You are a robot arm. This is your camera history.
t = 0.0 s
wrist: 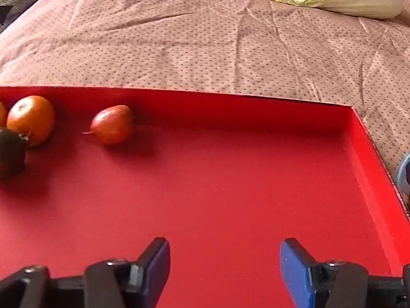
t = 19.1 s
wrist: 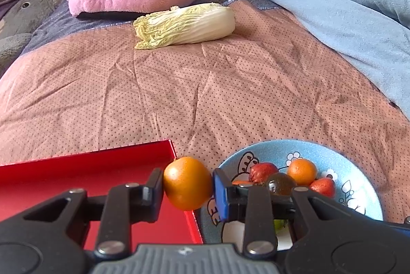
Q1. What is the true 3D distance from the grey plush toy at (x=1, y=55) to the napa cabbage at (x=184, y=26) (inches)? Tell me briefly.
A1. Roughly 28 inches.

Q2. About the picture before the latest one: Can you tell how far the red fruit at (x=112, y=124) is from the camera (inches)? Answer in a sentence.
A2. I'd say 10 inches.

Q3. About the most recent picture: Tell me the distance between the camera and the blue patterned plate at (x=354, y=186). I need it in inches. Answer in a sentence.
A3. The depth is 10 inches.

